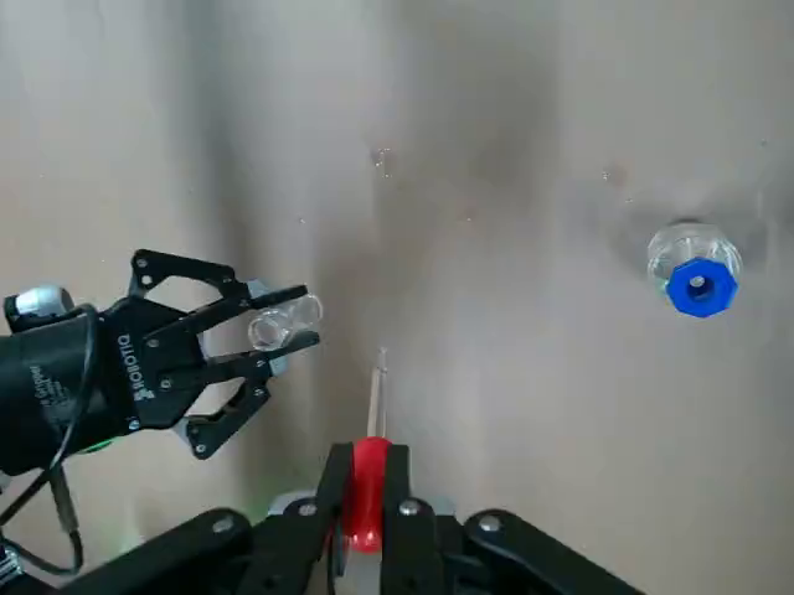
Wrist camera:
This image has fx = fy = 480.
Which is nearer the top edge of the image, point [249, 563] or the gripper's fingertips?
the gripper's fingertips
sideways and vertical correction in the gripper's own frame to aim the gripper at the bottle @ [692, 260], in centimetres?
18.6 centimetres to the right, 6.2 centimetres up
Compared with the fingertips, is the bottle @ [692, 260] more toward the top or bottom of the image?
top
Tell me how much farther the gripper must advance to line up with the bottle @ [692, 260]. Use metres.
~0.142 metres
